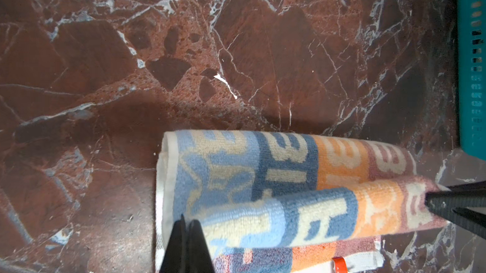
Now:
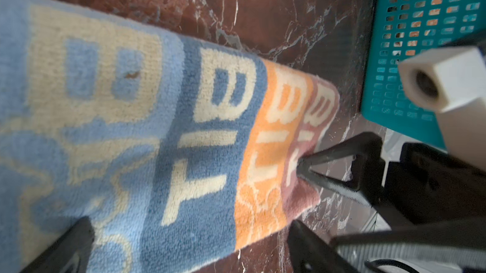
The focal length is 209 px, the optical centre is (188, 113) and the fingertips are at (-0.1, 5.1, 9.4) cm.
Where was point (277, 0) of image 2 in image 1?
[325, 93]
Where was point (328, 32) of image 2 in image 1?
[389, 90]
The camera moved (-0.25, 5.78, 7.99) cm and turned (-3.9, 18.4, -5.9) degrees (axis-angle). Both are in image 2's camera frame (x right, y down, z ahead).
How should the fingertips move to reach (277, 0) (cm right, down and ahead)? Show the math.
Same point in image 1: (325, 93)
Lens distortion: small
Without the rotation = (325, 93) rotated by (3.9, -18.4, 5.9) degrees = (246, 91)
Shift in y = 91 - 0 = 91 px
Pixels from centre = 91 - 113 = -22 px
Depth = (focal length * move down - pixels from centre * move ahead) / shift = (209 * 5.78 - (-22) * 7.99) / 91 = (1208.02 - (-175.78)) / 91 = 1383.8 / 91 = 15.2 cm
Right of the camera ~ 6.5 cm
Down from the camera ~ -7.7 cm
Offset = (right, down, depth) - fingertips = (6.5, -7.7, 15.2) - (-0.1, 5.1, 9.4) = (6.6, -12.8, 5.8) cm
If I closed now, would that point be between the fingertips? no
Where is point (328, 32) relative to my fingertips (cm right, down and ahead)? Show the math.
Same point in image 1: (389, 90)
Lens distortion: small
Without the rotation = (389, 90) rotated by (3.9, -18.4, 5.9) degrees = (290, 95)
Shift in y = 95 - 32 = 63 px
Pixels from centre = 95 - 113 = -18 px
Depth = (focal length * move down - pixels from centre * move ahead) / shift = (209 * 5.78 - (-18) * 7.99) / 63 = (1208.02 - (-143.82)) / 63 = 1351.84 / 63 = 21.5 cm
Right of the camera ~ 14.5 cm
Down from the camera ~ -7.8 cm
Offset = (right, down, depth) - fingertips = (14.5, -7.8, 21.5) - (-0.1, 5.1, 9.4) = (14.6, -12.9, 12.1) cm
If I closed now, would that point be between the fingertips? no
